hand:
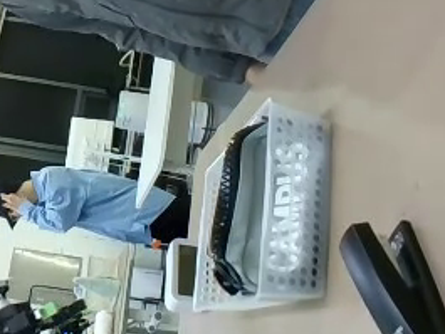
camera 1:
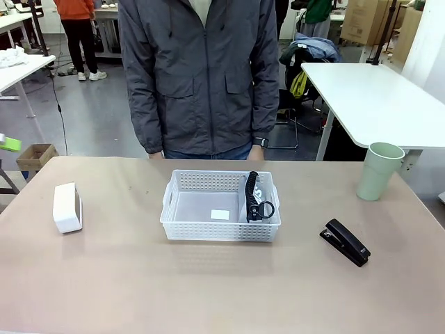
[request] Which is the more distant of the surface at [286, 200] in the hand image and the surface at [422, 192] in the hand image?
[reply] the surface at [286, 200] in the hand image
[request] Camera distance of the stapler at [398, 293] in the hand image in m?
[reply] approx. 0.405 m
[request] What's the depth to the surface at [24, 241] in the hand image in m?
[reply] approx. 5.640 m
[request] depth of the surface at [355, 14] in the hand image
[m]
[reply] approx. 0.630 m
